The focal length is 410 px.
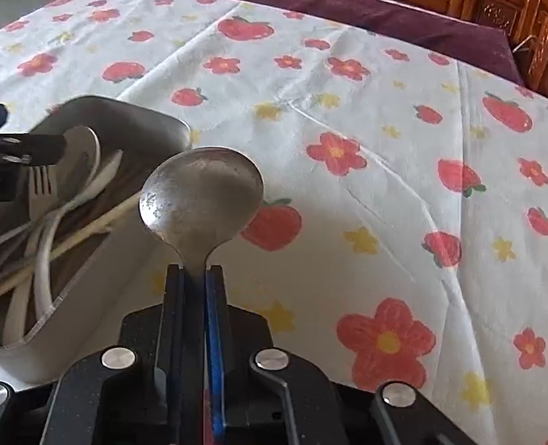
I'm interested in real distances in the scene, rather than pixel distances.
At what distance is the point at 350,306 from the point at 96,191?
204 mm

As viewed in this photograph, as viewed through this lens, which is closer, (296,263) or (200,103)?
(296,263)

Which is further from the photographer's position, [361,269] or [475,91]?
[475,91]

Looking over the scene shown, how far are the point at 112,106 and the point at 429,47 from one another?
768 mm

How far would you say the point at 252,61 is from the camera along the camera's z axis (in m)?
0.469

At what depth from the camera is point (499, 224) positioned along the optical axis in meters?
0.337

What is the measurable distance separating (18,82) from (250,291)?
0.381 meters

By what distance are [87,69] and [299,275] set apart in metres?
0.356

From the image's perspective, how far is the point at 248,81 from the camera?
436 millimetres

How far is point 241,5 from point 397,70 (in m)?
0.281

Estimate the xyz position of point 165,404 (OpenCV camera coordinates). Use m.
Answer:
(-0.019, 0.036, 0.072)

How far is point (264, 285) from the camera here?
0.274 m

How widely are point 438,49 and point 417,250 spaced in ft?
2.292

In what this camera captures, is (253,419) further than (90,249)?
No

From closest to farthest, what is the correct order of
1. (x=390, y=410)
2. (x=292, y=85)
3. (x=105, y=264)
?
1. (x=390, y=410)
2. (x=105, y=264)
3. (x=292, y=85)

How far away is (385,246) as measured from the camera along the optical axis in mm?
307

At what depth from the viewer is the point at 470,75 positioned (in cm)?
52.6

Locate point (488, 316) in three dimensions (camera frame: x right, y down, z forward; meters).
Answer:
(0.165, 0.073, 0.275)

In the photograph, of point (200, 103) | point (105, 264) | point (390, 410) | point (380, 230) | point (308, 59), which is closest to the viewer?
point (390, 410)

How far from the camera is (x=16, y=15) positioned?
546 millimetres

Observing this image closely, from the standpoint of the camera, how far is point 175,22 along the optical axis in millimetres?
529

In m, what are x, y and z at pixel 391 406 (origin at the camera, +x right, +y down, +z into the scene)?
(0.024, 0.036, 0.073)

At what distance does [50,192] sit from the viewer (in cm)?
28.2
